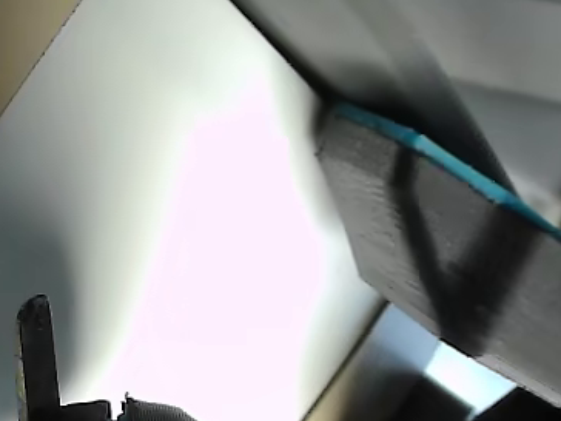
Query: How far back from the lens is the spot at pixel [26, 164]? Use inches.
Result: 4.4 in.
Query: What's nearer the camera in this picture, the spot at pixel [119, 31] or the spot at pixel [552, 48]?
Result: The spot at pixel [119, 31].
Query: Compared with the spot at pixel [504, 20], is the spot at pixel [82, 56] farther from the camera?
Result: Nope.
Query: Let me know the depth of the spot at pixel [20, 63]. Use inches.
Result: 4.1 in.
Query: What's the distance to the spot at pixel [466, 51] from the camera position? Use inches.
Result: 12.4 in.
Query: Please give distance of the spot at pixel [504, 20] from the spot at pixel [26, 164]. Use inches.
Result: 8.7 in.
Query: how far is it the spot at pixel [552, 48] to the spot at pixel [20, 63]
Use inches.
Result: 8.8 in.
